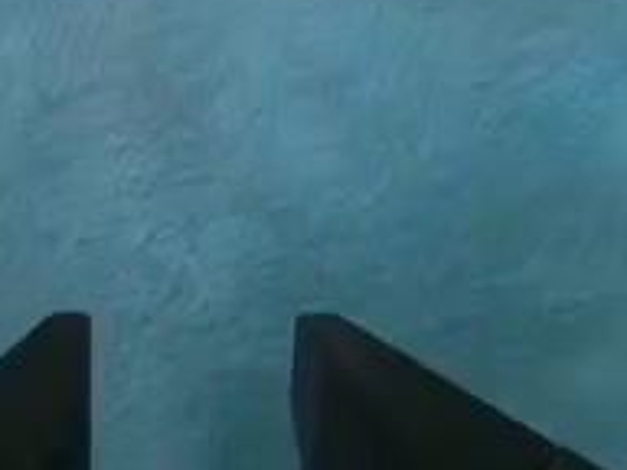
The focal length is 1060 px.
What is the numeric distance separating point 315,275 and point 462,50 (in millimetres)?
35

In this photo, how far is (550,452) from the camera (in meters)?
0.080

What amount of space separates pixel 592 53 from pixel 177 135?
2.08 inches

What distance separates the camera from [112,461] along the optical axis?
0.384 feet

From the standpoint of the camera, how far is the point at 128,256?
123mm

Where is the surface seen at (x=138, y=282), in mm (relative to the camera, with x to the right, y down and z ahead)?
(-21, 6, 123)

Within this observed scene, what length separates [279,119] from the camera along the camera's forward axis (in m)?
0.131

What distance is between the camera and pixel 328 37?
0.134 meters

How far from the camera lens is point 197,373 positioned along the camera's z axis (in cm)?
12.1

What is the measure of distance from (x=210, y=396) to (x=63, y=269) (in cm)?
2.2

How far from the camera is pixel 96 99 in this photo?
127 mm

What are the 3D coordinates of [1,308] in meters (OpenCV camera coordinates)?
(-0.036, 0.009, 0.119)

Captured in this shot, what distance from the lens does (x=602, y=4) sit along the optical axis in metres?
0.141

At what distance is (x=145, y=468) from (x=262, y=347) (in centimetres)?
1.9

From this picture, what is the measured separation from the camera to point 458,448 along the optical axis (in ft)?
0.257

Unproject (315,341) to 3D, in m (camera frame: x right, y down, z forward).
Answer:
(0.000, 0.010, 0.102)
